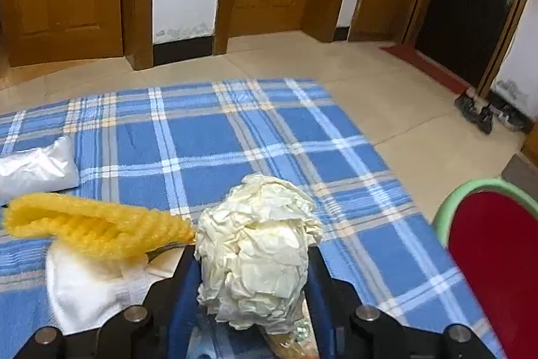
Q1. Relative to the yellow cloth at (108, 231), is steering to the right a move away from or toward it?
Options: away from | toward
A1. away from

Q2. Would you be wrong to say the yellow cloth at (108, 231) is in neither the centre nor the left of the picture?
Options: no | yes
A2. yes

